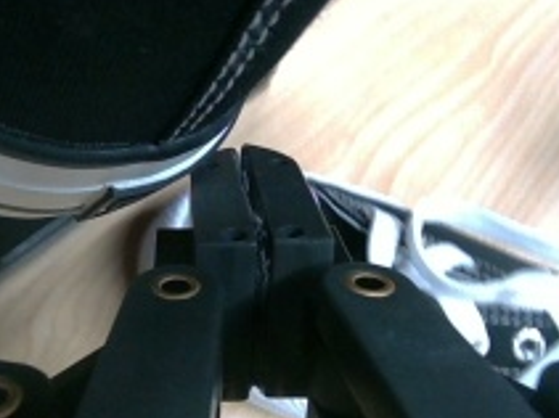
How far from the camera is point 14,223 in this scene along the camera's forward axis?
193 mm

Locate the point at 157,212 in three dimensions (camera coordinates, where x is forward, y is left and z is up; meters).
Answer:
(0.225, 0.049, -0.002)

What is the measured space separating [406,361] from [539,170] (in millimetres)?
286

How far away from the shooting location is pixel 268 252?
0.090m

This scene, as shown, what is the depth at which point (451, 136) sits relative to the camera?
308mm

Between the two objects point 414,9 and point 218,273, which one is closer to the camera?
point 218,273

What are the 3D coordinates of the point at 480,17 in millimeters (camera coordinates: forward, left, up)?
(362, -118, 115)

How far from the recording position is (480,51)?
34.8 centimetres

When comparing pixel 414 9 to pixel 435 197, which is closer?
pixel 435 197

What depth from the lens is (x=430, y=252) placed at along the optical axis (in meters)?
0.190

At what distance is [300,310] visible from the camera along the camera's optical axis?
89mm

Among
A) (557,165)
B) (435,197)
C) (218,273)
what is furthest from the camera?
(557,165)

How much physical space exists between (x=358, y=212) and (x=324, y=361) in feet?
0.393

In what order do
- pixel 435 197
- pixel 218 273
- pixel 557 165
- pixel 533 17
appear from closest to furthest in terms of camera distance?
pixel 218 273 → pixel 435 197 → pixel 557 165 → pixel 533 17

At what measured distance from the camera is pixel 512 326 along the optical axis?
0.186 meters

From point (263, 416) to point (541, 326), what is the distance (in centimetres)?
9.5

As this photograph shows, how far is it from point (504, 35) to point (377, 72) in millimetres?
104

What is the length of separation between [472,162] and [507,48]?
3.73 inches

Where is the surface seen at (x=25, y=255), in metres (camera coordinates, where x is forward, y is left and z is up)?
(0.194, 0.091, -0.017)

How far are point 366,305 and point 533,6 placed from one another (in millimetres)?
372

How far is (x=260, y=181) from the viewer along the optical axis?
0.109 meters

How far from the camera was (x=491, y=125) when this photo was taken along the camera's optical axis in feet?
1.061

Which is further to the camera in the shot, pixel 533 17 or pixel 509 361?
pixel 533 17
